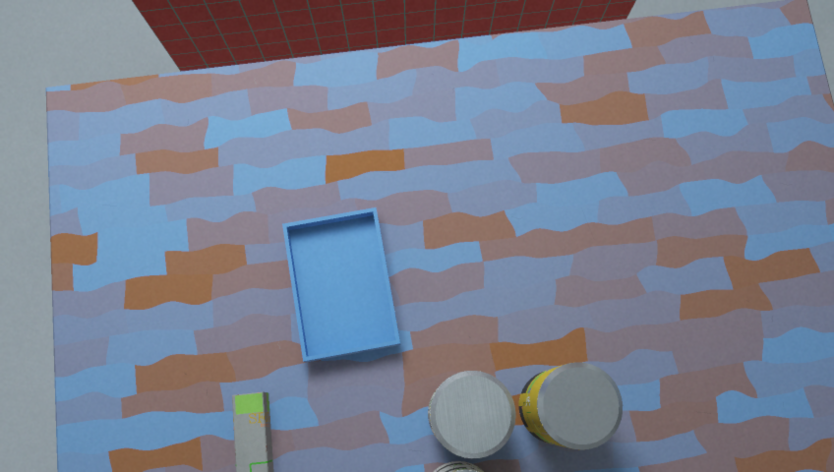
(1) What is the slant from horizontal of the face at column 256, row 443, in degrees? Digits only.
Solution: 0
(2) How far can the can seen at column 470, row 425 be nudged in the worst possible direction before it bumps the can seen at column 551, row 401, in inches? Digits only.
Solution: 0.7
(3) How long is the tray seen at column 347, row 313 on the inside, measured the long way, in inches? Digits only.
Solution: 4.8
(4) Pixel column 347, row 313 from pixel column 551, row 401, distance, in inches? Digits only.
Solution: 8.7
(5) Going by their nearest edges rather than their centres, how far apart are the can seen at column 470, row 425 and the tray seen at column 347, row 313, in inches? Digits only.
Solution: 2.1
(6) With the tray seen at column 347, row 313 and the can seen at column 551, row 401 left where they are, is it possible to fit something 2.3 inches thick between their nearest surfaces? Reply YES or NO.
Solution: YES
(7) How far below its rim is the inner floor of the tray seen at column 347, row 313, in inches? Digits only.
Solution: 0.6
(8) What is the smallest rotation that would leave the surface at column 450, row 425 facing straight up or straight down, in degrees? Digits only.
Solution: 0
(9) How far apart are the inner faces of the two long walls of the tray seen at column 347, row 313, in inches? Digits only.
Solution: 3.2
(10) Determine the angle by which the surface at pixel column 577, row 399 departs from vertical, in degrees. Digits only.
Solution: 90
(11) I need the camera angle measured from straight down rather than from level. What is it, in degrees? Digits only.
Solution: 12
